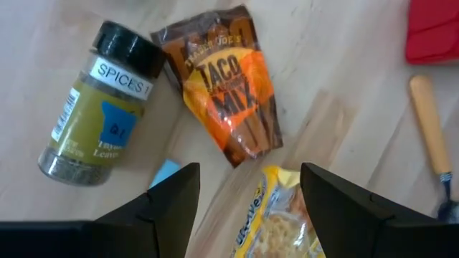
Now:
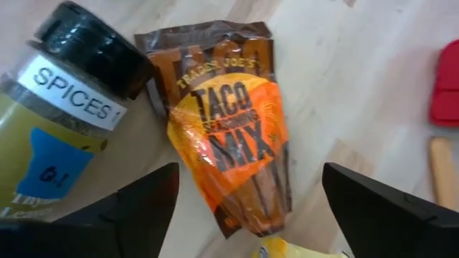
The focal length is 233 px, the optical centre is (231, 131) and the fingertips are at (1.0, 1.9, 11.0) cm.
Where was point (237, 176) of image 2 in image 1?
[233, 120]
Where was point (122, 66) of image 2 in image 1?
[146, 56]
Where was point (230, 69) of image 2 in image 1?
[222, 46]
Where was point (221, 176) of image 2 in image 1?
[223, 124]
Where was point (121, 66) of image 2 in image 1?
[145, 56]
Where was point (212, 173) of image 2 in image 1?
[217, 122]
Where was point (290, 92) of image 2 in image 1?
[273, 56]
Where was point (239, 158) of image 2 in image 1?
[234, 109]
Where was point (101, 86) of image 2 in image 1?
[135, 70]
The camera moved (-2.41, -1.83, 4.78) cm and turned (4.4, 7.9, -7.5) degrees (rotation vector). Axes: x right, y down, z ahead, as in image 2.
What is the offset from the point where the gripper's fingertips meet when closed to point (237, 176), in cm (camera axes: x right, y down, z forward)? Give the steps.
In image 1: (233, 120)
Lens distortion: small
Corrected for the turn = (233, 120) rotated by (-4.4, -7.9, 7.5) degrees = (201, 136)
Shift in y = 136 - 176 = -40 px
Pixels from centre = 136 - 131 = 5 px
Depth = (focal length × move down - pixels from centre × move ahead) / shift = (233 × (-1.83) - 5 × 4.78) / (-40) = (-426.39 - 23.9) / (-40) = -450.29 / (-40) = 11.3 cm
Right of the camera = (x - centre x) × depth / focal length = (237 - 231) × 11.3 / 233 = 0.3 cm
Down from the camera = (y - centre y) × depth / focal length = (176 - 131) × 11.3 / 233 = 2.2 cm
Offset = (right, down, depth) - fingertips = (0.3, 2.2, 11.3) - (1.0, 1.9, 11.0) = (-0.7, 0.3, 0.3) cm
Is that point where the fingertips would close? yes
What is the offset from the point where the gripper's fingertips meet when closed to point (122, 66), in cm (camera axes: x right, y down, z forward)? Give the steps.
In image 1: (146, 56)
Lens distortion: small
Corrected for the turn = (146, 56) rotated by (-4.4, -7.9, 7.5) degrees = (120, 59)
Shift in y = 59 - 66 = -7 px, too small to triangulate
Depth by eye ≈ 9.4 cm
Right of the camera = (x - centre x) × depth / focal length = (122 - 231) × 9.4 / 233 = -4.4 cm
Down from the camera = (y - centre y) × depth / focal length = (66 - 131) × 9.4 / 233 = -2.6 cm
Offset = (right, down, depth) - fingertips = (-4.4, -2.6, 9.4) - (1.0, 1.9, 11.0) = (-5.4, -4.5, -1.6) cm
Is that point where the fingertips would close? no
